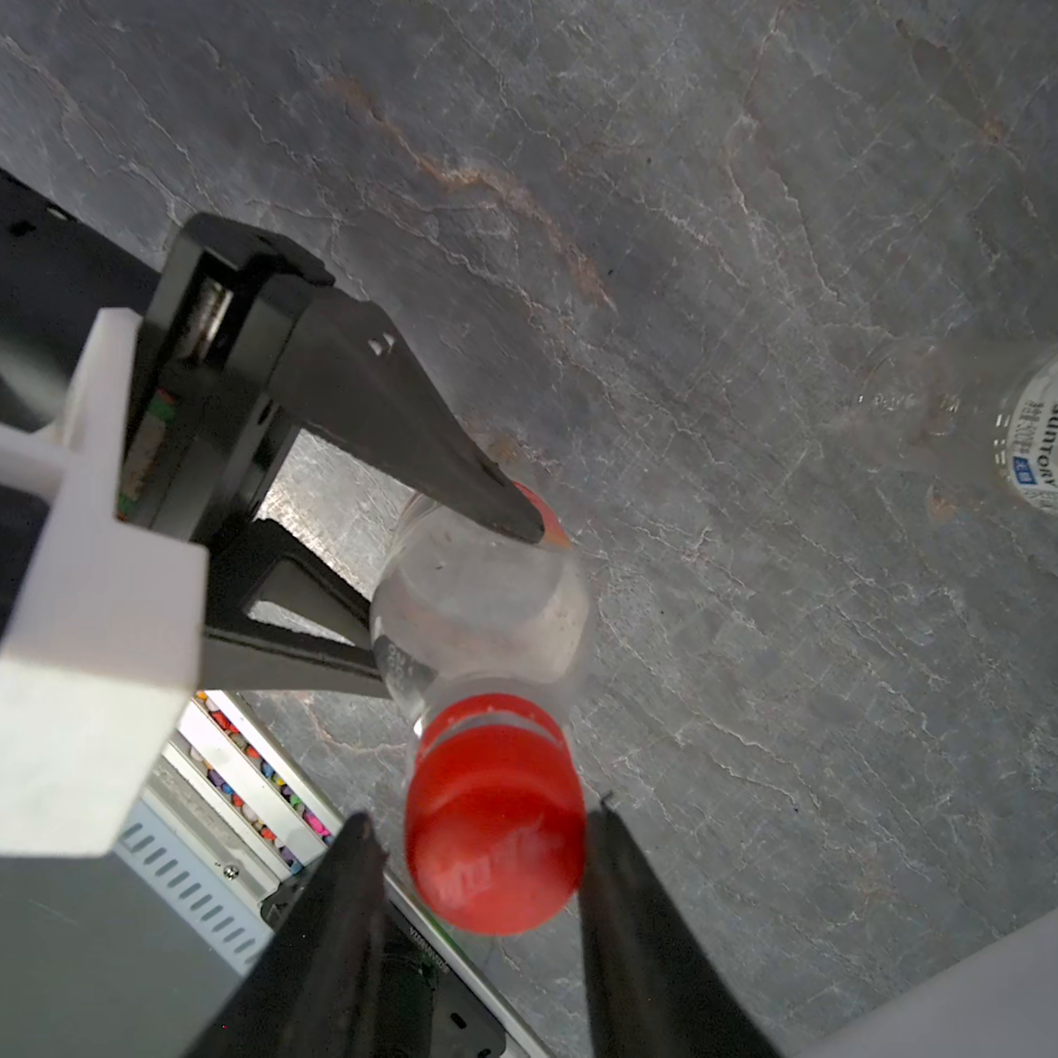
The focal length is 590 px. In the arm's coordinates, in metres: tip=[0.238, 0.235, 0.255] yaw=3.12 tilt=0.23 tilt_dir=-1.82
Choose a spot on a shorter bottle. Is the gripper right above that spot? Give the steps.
Shorter bottle: pixel (476, 865)
Going straight down, the gripper lands at: (482, 852)
Gap right in the picture ≈ -0.001 m
Gap up in the picture ≈ 0.004 m
Picture right, in the arm's axes = (cos(yaw), sin(yaw)) = (cos(3.12), sin(3.12)) = (-1.000, 0.022)
Picture up, in the arm's axes = (-sin(yaw), cos(yaw)) = (-0.022, -1.000)
Move = gap right × picture right + gap up × picture up = -0.001 × (-1.000, 0.022) + 0.004 × (-0.022, -1.000) = (0.001, -0.004) m
New position = tip + move = (0.238, 0.235) + (0.001, -0.004) = (0.239, 0.231) m
Length of the move = √(0.001² + (-0.004)²) = 0.004 m
Lined up (within 0.02 m)? 0.004 < 0.02, so yes
